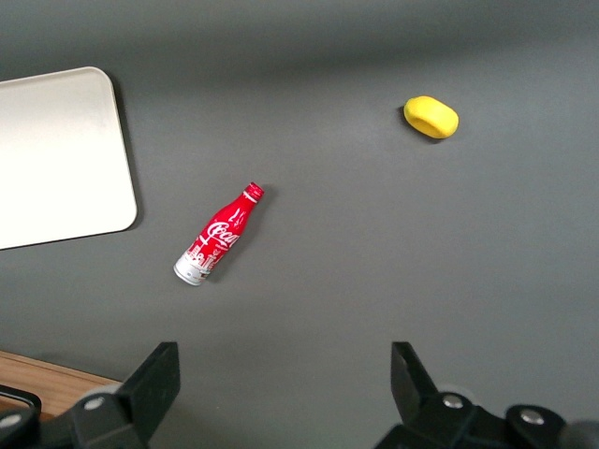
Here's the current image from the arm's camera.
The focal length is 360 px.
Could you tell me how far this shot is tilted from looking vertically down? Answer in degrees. around 5 degrees
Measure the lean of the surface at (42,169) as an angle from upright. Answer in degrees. around 89 degrees
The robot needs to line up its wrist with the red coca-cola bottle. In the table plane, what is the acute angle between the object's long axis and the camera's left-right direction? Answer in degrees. around 50 degrees
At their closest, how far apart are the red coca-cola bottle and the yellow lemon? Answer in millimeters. around 246 millimetres
